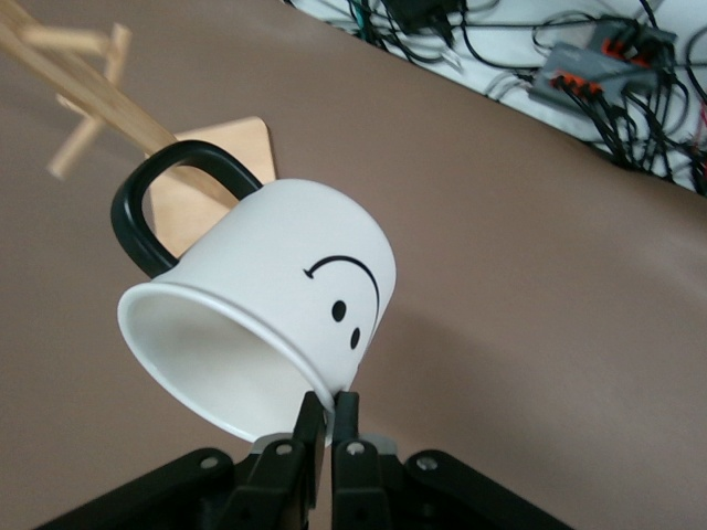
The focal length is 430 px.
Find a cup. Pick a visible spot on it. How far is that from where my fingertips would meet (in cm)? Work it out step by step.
Where the fingertips would meet: at (330, 431), depth: about 16.4 cm
Cup: at (266, 314), depth: about 13.7 cm
Ahead = object depth - fingertip depth = 13.7 - 16.4 = -2.7 cm
Right of the fingertips: about -1.9 cm
Down from the fingertips: about -4.8 cm
Total distance = sqrt(ahead^2 + right^2 + down^2) = sqrt((-2.7)^2 + (-1.9)^2 + (-4.8)^2) = 5.8 cm
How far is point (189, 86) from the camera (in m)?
0.568
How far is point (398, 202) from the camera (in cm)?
53.1
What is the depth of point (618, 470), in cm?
47.6
